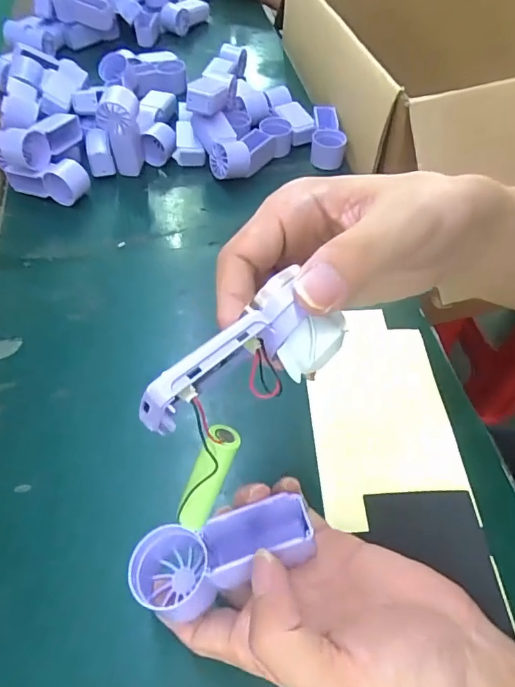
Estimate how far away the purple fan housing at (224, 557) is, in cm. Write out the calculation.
Opposite edges: (128, 585), (314, 534)
Physical size ≈ 10.1 cm
Size in pixels = √((314 - 128)² + (585 - 534)²) = 193 px
Focal length ≈ 480 px
Distance = focal length · physical size / size in pixels = 480 · 10.1 / 193 = 25.1 cm
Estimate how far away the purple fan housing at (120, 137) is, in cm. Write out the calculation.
Opposite edges: (115, 85), (123, 176)
Physical size ≈ 10.1 cm
Size in pixels = √((123 - 115)² + (176 - 85)²) = 91 px
Distance = focal length · physical size / size in pixels = 480 · 10.1 / 91 = 53.3 cm
